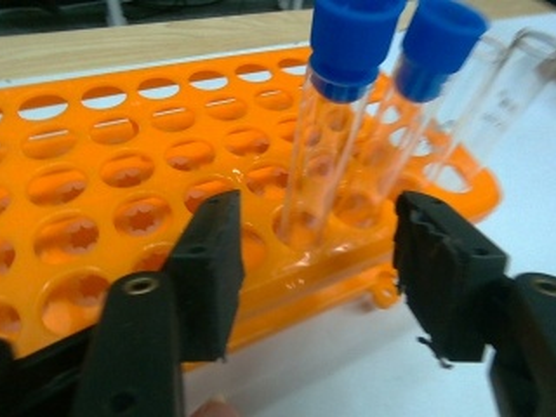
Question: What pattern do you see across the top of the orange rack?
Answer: It has rows of round holes across its top.

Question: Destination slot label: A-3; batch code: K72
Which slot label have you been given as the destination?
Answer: Slot A-3

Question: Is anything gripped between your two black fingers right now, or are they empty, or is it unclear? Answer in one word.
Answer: Unclear

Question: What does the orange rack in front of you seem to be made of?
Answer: It seems to be made of shiny plastic.

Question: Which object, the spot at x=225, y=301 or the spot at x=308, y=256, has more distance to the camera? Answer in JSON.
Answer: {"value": "spot at x=308, y=256"}

